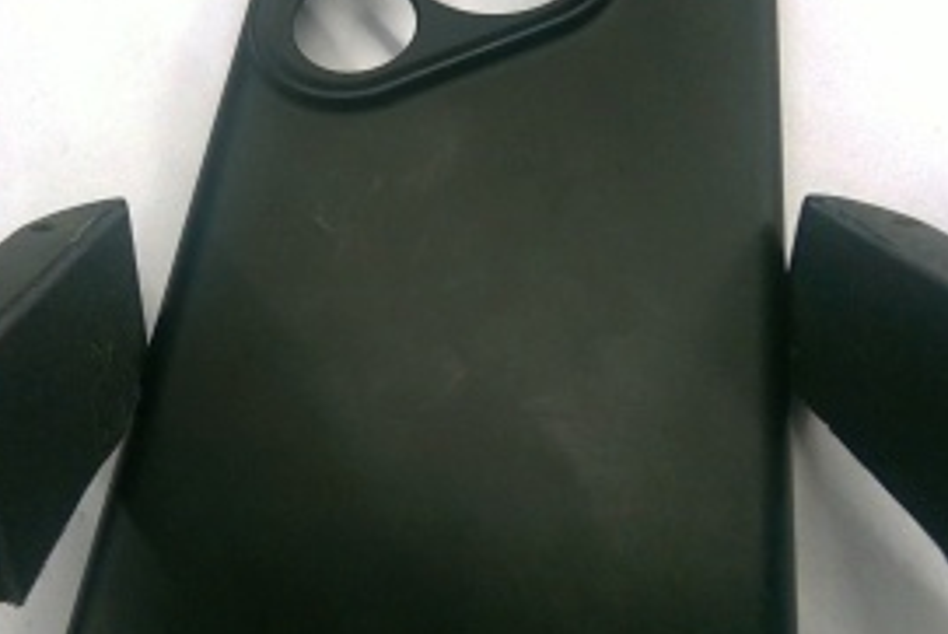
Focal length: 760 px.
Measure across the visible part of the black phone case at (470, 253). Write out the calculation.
Actual span ≈ 6.8 cm
Endpoints: (181, 255), (783, 252)
Span in the image = √((783 - 181)² + (255 - 252)²) = 602 px
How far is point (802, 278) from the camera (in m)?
0.08
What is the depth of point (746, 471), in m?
0.07
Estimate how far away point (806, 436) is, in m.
0.09
